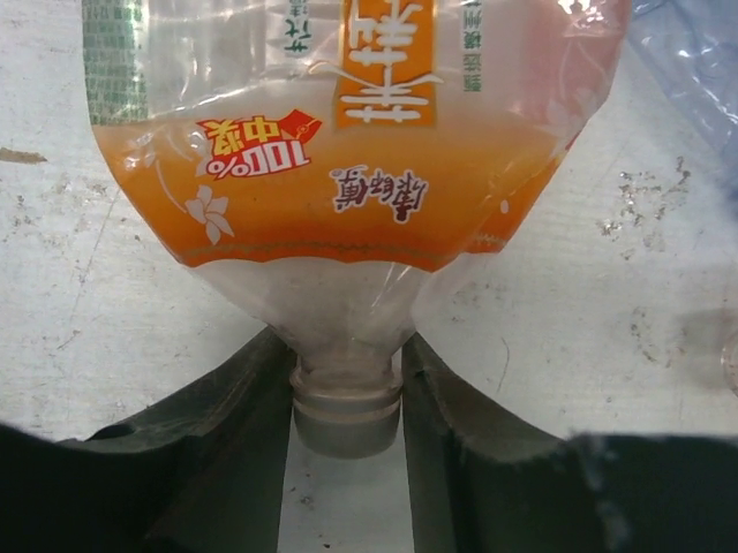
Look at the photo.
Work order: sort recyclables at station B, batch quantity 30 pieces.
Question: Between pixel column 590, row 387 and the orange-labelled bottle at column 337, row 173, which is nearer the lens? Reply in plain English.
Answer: The orange-labelled bottle at column 337, row 173 is closest.

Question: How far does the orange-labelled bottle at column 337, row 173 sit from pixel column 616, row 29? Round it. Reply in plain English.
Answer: About 7 centimetres, straight-line.

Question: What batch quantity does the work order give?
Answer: 30 pieces

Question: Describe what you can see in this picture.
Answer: A dark two-fingered gripper is around the neck of a flattened plastic drink bottle with an orange label, lying upside down in view on a scuffed, pale surface, with some bluish clear plastic at the upper right.

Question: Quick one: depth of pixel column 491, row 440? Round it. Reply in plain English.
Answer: Somewhere near 7 centimetres.

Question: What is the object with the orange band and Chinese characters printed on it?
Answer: It is a crushed plastic drink bottle.

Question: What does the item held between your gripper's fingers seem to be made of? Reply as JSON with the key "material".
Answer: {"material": "plastic"}

